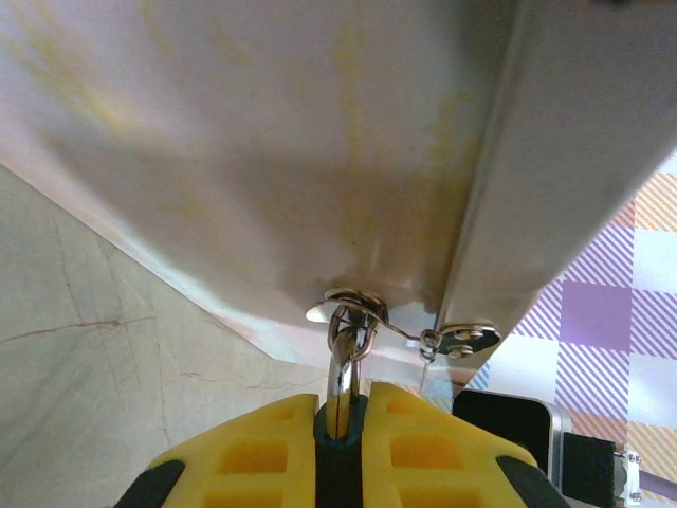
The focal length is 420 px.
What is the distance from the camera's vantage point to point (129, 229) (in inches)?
3.21

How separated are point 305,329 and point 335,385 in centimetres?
4.3

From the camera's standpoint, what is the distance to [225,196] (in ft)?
0.206

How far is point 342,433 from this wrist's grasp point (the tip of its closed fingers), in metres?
0.021

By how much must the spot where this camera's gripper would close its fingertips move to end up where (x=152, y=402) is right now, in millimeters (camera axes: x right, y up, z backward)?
(-49, -4, -18)

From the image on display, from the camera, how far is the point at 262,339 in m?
0.151

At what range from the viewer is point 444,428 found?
0.071 metres

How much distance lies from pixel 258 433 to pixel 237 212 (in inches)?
1.48

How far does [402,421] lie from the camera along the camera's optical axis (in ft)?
0.241

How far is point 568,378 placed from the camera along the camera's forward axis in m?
0.562

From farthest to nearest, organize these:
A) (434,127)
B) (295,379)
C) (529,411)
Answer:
(295,379)
(529,411)
(434,127)

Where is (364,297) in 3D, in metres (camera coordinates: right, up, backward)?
(0.006, -0.009, -0.084)

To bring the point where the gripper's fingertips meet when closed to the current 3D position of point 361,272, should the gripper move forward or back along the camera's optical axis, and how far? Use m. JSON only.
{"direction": "back", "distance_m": 0.018}

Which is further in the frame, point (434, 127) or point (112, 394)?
point (112, 394)

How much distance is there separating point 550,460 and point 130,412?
0.143 metres

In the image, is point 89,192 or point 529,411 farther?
point 529,411

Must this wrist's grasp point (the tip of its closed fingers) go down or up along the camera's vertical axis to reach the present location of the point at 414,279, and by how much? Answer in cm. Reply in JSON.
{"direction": "up", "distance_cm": 3.1}

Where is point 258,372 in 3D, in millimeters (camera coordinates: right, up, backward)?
(-32, -51, -181)

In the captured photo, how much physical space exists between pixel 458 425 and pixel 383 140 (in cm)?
5.2

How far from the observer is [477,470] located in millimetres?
59

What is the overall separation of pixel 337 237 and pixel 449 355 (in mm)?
51

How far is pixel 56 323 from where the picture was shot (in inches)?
3.09

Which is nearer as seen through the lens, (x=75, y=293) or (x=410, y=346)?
(x=75, y=293)

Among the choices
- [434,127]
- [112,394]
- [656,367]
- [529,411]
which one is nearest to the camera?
[434,127]

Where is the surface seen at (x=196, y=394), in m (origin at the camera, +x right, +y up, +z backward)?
(-0.043, -0.044, -0.132)

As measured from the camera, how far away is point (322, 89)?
4.1cm

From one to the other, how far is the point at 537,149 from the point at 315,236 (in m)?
0.035
